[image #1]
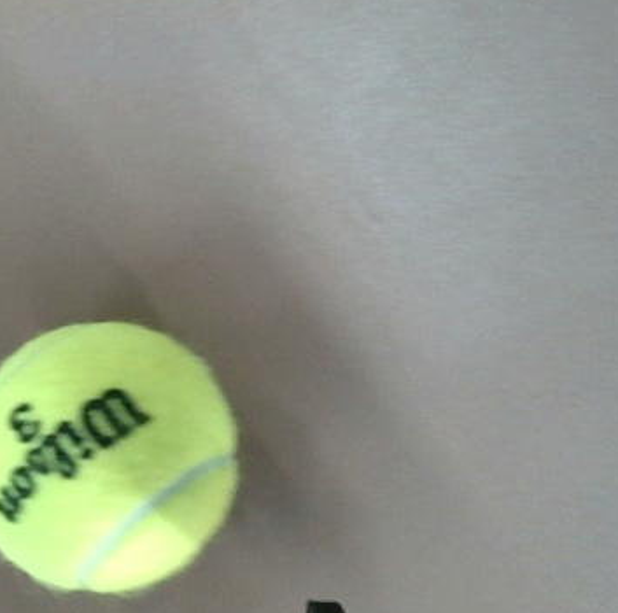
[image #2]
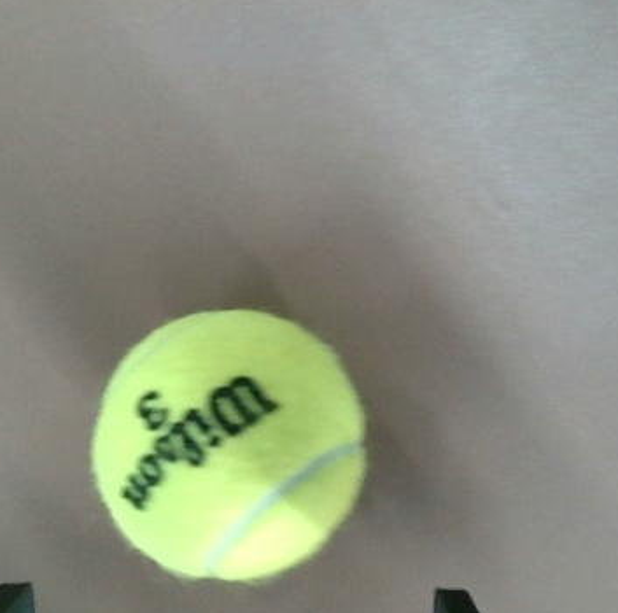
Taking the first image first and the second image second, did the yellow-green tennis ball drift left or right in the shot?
right
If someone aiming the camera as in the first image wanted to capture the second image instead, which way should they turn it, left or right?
left
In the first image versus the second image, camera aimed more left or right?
right
